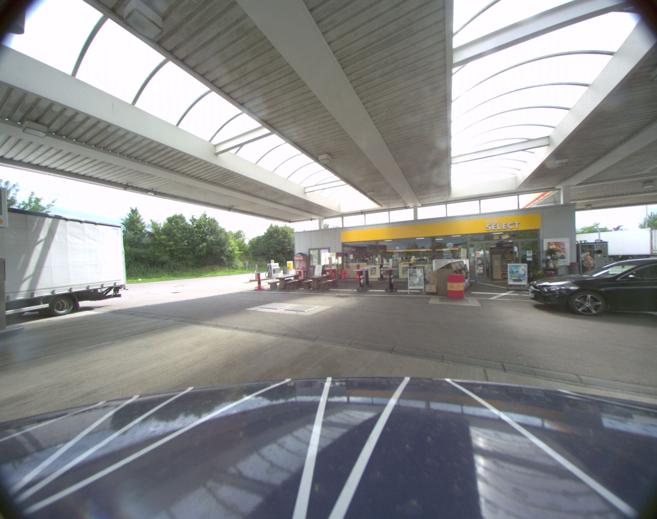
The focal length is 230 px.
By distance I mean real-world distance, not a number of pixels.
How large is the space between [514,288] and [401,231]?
6.74 meters

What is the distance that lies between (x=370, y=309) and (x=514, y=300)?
5.64m

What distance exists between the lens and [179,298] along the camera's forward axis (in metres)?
13.5

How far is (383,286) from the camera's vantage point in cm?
1370

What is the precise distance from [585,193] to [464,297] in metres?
11.1

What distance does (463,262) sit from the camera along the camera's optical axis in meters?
13.0

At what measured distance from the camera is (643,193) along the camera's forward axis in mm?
13417

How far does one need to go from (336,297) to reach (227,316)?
5168 millimetres

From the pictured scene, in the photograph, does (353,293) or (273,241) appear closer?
(353,293)

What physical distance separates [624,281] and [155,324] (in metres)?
12.8

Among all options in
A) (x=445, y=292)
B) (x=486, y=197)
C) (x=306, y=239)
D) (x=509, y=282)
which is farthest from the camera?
(x=306, y=239)

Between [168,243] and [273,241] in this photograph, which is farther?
[273,241]

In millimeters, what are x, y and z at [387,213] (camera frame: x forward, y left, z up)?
(16184, -4072, 3395)

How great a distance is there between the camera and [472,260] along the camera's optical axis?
13926 millimetres

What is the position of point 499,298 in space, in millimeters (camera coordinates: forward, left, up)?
(9124, -6718, -1453)

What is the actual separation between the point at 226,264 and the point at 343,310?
100ft

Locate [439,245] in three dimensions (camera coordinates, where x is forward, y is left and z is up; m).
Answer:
(21.78, -10.36, 1.57)

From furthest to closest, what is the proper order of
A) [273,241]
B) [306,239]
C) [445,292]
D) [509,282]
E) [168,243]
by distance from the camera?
[273,241] > [168,243] > [306,239] > [509,282] > [445,292]

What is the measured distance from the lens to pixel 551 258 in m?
11.6

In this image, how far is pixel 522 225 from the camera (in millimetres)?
12332

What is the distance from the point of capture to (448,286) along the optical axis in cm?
899

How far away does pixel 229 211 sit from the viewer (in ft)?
46.0

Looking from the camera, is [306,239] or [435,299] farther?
[306,239]
